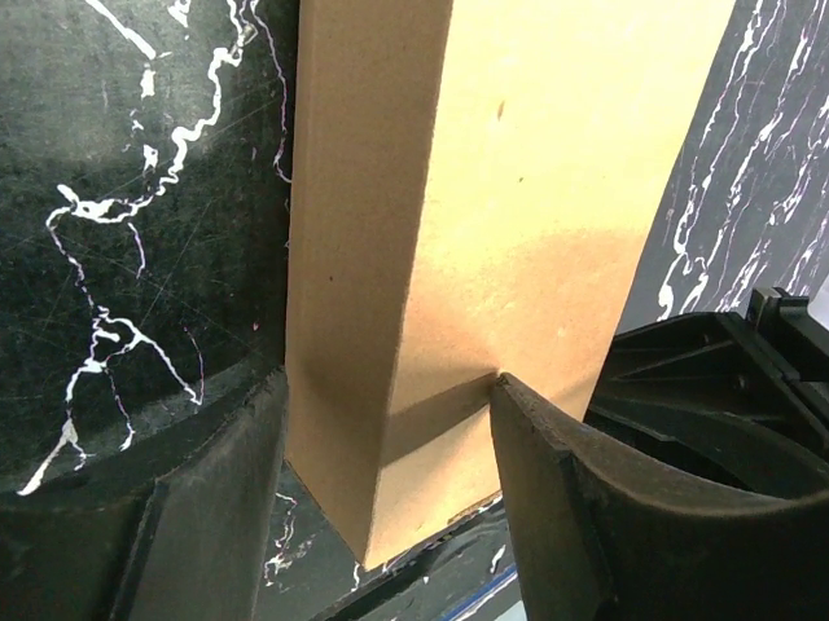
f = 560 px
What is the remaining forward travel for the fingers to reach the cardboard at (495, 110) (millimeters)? 16
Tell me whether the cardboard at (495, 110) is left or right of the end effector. right
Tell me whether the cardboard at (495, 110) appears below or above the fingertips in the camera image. above
